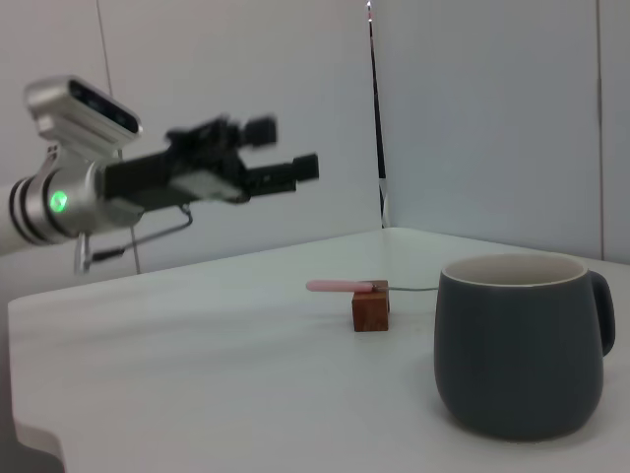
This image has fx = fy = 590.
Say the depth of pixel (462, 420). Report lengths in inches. Roughly 13.3 in from the viewpoint.
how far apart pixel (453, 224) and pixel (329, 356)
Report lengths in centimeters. It's about 47.5 cm.
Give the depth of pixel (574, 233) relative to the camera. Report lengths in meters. Around 0.711 m.
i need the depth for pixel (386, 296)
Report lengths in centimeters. Roughly 51.8 cm from the viewpoint.
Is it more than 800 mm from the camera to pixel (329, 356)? No.
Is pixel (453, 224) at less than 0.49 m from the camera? No.
